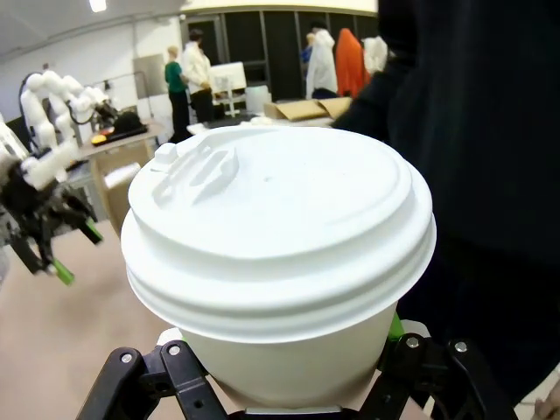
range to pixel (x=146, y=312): 0.443 m
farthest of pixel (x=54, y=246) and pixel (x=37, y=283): pixel (x=54, y=246)
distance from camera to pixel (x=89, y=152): 1.641 m
